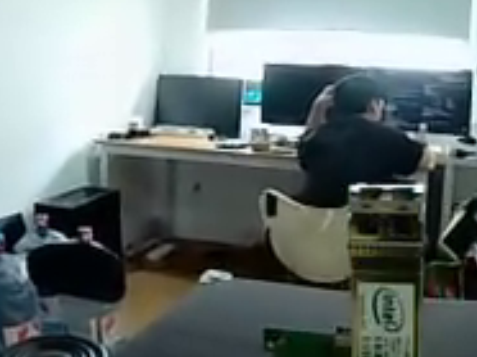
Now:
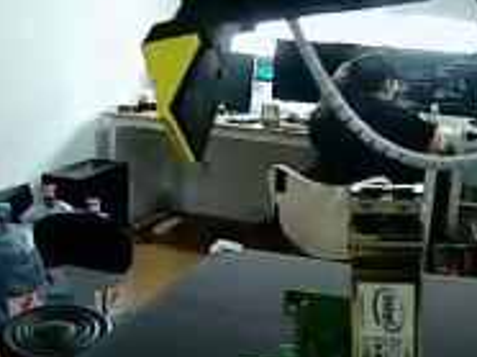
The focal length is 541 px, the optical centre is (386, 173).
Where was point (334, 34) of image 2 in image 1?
[321, 56]
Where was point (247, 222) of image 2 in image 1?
[239, 246]
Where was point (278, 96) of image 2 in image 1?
[267, 119]
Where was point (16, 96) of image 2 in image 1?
[7, 126]
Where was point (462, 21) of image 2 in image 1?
[448, 39]
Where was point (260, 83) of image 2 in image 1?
[249, 107]
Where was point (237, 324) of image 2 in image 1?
[229, 351]
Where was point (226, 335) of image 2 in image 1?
out of view
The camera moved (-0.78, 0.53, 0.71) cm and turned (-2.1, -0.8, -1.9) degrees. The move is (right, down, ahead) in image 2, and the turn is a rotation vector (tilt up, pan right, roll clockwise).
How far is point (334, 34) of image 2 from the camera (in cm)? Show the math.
Same point in image 1: (321, 56)
Lens distortion: small
With the camera's turn undone = (321, 56) rotated by (2.1, 0.8, 1.9) degrees = (332, 33)
Disparity in x = 332 - 334 = -2 px, too small to triangulate
Estimated depth ~ 309.1 cm
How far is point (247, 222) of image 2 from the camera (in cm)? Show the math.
Same point in image 1: (239, 246)
Lens distortion: small
With the camera's turn undone = (239, 246) rotated by (2.1, 0.8, 1.9) degrees = (246, 221)
Disparity in x = 246 - 247 = -1 px, too small to triangulate
Estimated depth ~ 329.1 cm
